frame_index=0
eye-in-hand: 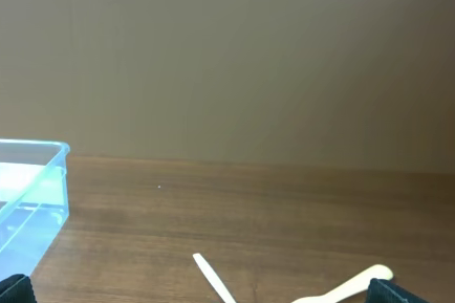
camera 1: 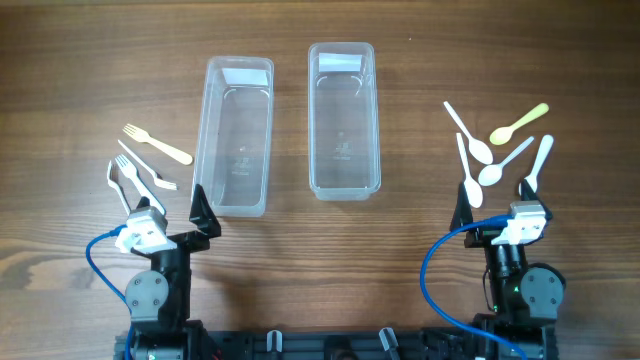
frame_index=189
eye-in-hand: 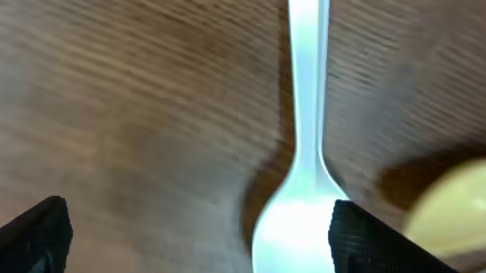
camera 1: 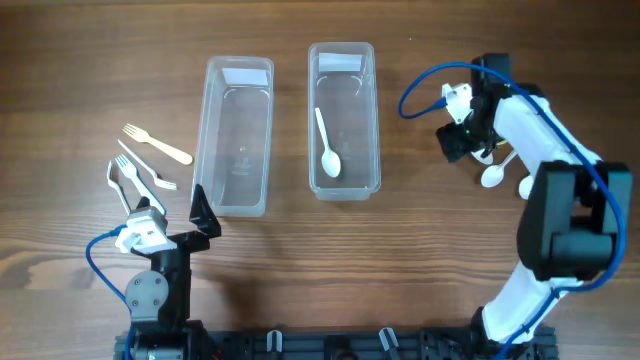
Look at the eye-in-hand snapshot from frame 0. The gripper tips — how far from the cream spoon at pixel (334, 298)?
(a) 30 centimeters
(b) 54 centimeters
(a) 30 centimeters
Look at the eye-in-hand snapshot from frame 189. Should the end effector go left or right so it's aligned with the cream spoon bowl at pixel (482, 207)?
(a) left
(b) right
(b) right
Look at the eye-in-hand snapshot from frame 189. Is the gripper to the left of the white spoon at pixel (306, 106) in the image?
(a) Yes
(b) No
(a) Yes
